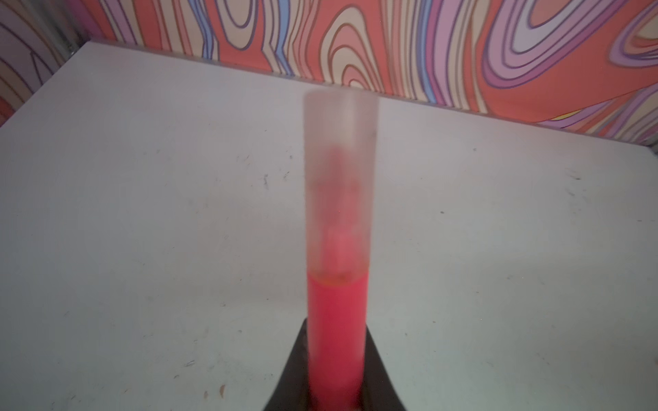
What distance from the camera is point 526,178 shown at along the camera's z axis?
1.280 feet

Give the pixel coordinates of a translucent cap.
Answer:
(340,185)

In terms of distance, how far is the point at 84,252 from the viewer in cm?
22.2

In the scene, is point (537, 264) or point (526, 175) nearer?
point (537, 264)

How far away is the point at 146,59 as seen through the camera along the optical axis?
0.369 meters

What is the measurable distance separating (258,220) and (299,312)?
0.347 ft

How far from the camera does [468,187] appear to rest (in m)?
0.355

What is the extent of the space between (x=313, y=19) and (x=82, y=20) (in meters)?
0.373

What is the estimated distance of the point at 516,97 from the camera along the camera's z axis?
18.37 inches

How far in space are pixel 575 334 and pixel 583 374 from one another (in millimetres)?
38

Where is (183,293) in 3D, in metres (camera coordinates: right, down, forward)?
(-0.142, 0.082, 0.220)

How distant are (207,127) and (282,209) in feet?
0.528

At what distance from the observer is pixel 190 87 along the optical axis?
355 millimetres

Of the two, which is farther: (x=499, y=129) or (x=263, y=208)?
(x=499, y=129)

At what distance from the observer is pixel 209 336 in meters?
0.208

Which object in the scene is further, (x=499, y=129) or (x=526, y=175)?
(x=499, y=129)

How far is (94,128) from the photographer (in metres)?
0.291

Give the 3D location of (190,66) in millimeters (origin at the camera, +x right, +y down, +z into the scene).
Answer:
(-233, -209, 380)
